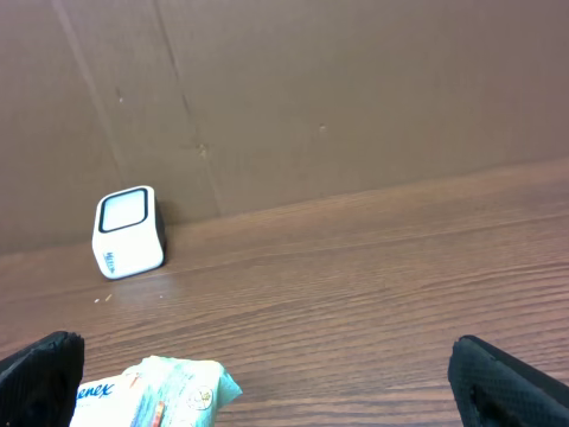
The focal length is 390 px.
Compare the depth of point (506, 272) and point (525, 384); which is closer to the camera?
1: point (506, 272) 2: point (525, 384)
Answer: 2: point (525, 384)
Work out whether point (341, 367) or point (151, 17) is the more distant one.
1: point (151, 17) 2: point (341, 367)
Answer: 1: point (151, 17)
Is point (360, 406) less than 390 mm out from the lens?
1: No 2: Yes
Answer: 2: Yes
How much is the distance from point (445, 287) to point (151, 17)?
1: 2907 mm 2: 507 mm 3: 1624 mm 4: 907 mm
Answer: 2: 507 mm
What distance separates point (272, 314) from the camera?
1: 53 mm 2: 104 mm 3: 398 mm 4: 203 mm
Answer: 3: 398 mm
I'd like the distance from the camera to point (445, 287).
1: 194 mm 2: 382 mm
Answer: 2: 382 mm
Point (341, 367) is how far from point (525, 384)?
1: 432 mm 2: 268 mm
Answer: 2: 268 mm
